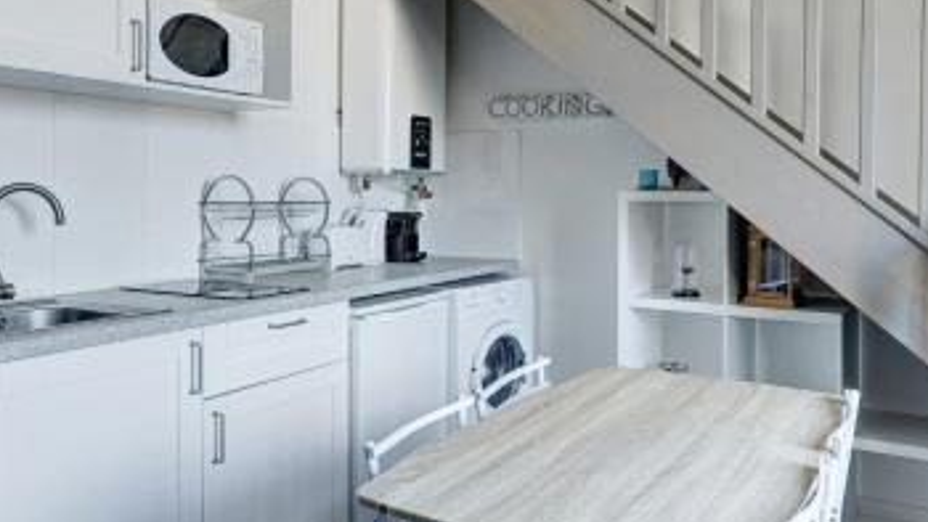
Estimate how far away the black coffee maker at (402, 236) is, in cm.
351.0
